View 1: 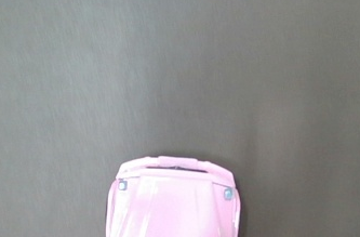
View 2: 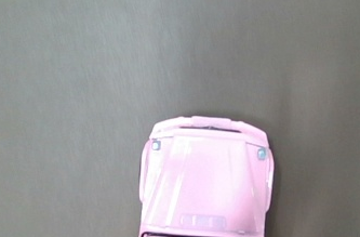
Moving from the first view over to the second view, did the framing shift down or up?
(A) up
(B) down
B
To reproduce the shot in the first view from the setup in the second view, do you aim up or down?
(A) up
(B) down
A
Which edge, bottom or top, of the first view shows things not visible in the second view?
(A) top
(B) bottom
A
